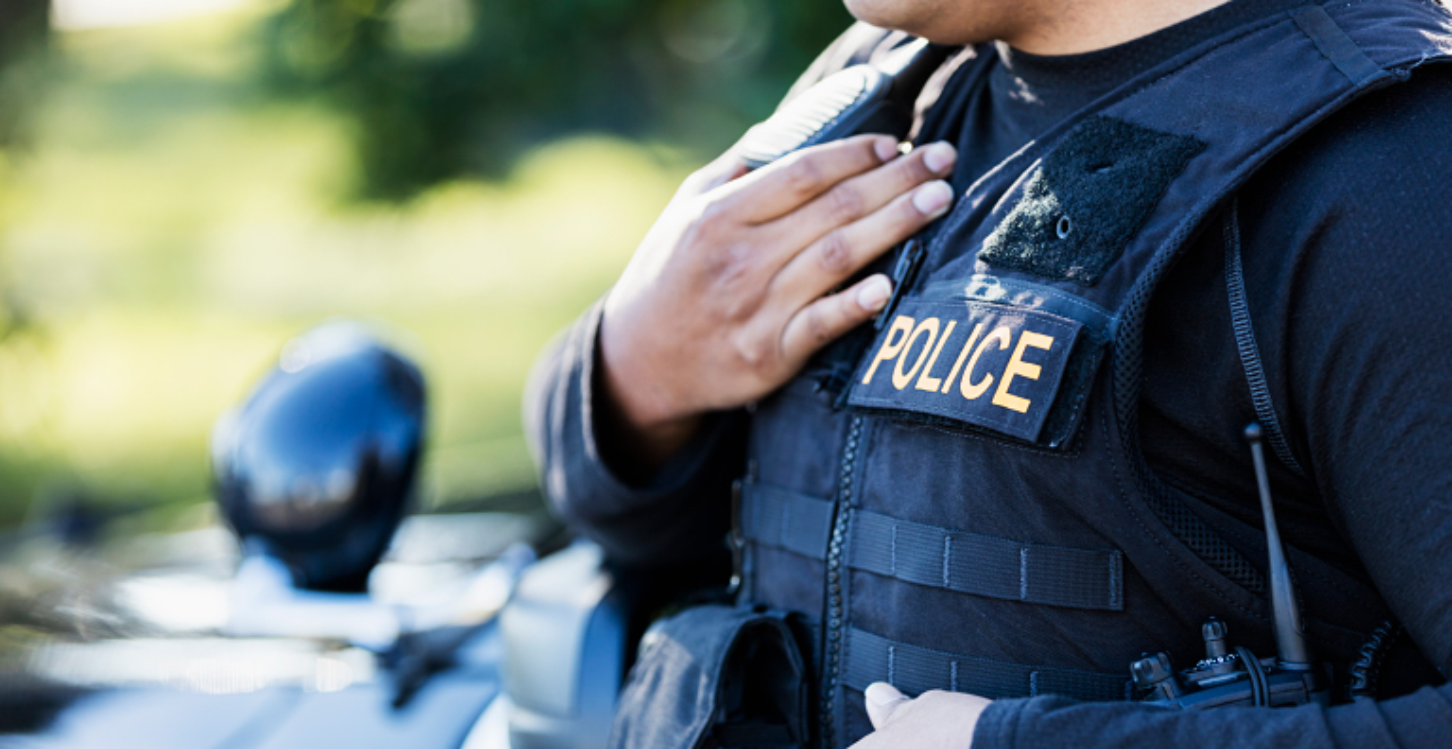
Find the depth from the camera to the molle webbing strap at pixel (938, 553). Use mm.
901 mm

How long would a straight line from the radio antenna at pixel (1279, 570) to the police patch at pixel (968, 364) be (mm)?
196 mm

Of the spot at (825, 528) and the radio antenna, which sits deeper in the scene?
The spot at (825, 528)

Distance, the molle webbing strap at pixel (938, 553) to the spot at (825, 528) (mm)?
101 mm

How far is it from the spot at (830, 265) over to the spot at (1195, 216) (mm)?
256 mm

